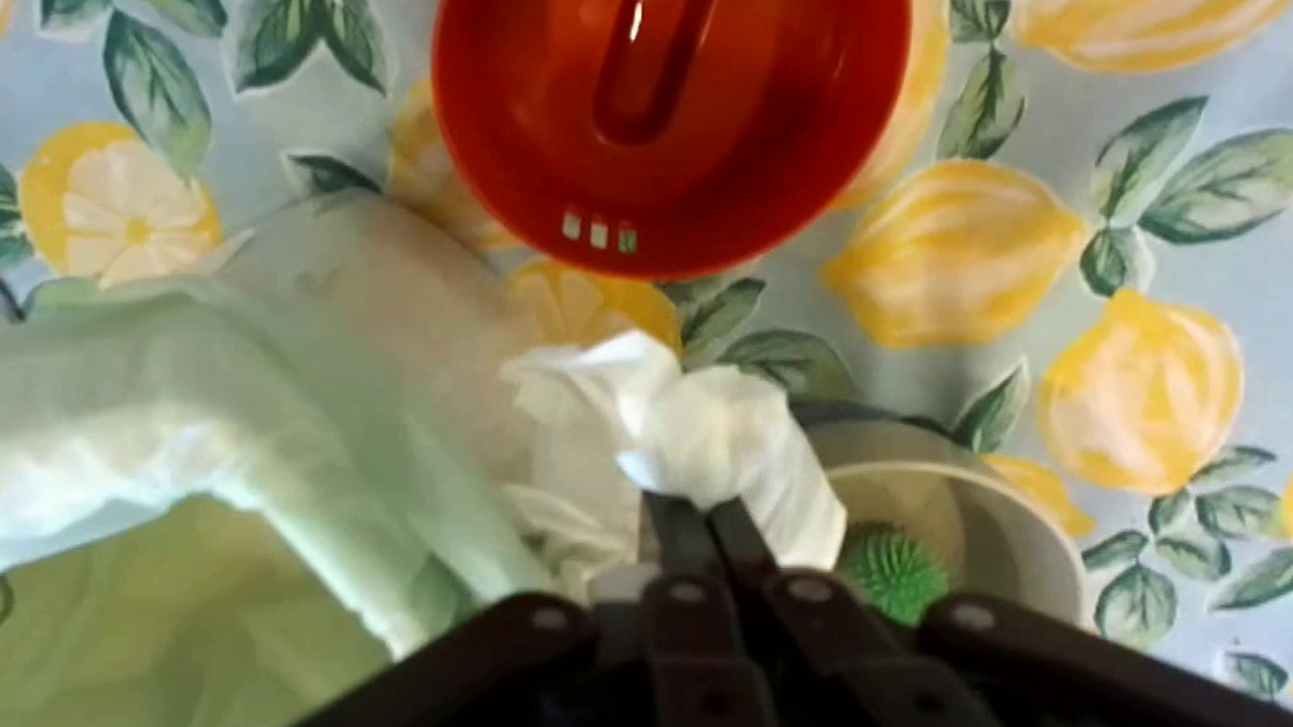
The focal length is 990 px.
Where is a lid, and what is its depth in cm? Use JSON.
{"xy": [771, 98], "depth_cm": 30.9}
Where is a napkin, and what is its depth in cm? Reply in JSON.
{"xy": [723, 442], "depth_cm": 16.3}
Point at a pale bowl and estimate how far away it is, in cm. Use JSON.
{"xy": [1045, 558], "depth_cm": 35.1}
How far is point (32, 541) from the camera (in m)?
0.179
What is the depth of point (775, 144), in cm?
30.4
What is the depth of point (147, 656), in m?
0.411
